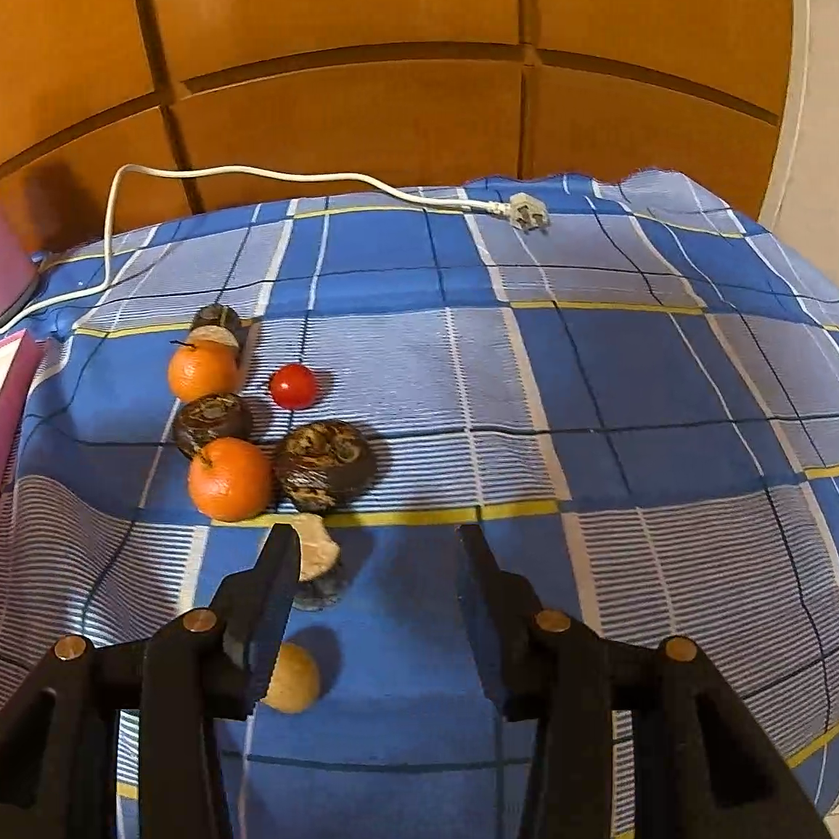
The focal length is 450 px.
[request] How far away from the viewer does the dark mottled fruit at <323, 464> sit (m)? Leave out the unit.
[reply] 0.193
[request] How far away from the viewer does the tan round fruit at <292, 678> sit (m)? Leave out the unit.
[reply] 0.134
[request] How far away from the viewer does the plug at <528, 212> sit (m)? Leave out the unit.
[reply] 0.353
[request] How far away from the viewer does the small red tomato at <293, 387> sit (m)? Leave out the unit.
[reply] 0.235
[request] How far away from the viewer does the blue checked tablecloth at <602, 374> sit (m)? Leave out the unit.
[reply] 0.245
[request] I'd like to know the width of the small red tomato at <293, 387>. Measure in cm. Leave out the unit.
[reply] 2.6
